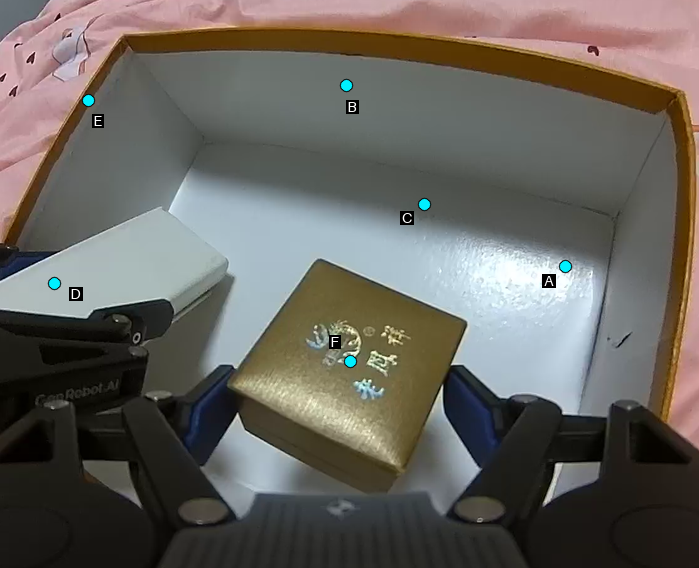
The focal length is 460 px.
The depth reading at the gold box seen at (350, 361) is 13.1 centimeters.
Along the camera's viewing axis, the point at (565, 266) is 24.8 centimeters out.
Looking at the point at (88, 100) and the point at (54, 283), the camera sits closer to the point at (54, 283).
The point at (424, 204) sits 28.2 centimeters from the camera.
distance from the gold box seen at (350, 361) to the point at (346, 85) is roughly 15.7 centimeters
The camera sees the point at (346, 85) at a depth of 22.8 centimeters.
